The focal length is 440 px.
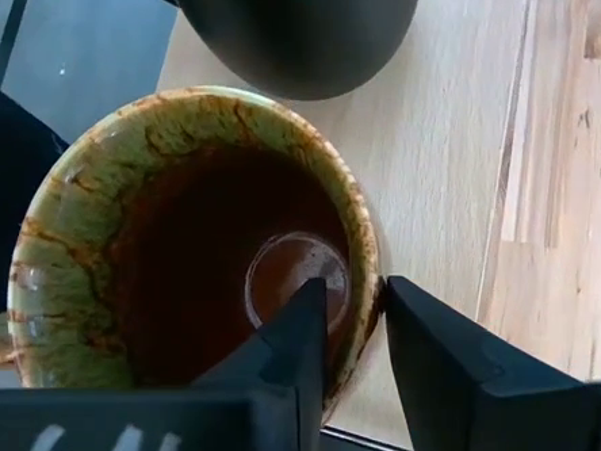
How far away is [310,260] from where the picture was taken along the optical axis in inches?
7.12

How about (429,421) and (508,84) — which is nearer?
(429,421)

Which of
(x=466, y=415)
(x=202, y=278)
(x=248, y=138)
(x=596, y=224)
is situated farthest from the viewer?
(x=596, y=224)

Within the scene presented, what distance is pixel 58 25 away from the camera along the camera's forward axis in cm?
164.9

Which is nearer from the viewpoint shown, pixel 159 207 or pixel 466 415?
pixel 466 415

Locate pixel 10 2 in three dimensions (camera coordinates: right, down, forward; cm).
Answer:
(-116.0, -89.4, 178.1)

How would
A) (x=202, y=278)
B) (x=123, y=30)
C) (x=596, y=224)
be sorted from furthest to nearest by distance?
(x=123, y=30) > (x=596, y=224) > (x=202, y=278)

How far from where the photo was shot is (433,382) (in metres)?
0.074

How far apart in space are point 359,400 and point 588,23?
338 millimetres

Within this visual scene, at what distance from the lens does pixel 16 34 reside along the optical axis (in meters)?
1.724

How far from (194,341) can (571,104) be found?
32.6 centimetres

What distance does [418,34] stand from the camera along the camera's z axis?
0.219 m

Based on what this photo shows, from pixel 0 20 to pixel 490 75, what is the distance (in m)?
2.163

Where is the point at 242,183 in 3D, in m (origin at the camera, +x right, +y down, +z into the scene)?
(-0.020, -0.015, 0.156)

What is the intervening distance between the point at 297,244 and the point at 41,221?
0.093 metres

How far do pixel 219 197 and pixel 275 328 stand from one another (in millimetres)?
91

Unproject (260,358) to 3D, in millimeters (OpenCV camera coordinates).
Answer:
(-6, 20, 66)

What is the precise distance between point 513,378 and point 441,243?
5.68 inches

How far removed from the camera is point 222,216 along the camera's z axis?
0.546 feet

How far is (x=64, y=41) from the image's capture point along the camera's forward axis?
1.623m

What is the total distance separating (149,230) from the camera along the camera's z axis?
15.2cm

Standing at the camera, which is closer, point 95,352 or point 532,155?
point 95,352

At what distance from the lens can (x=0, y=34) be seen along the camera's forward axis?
1.764m
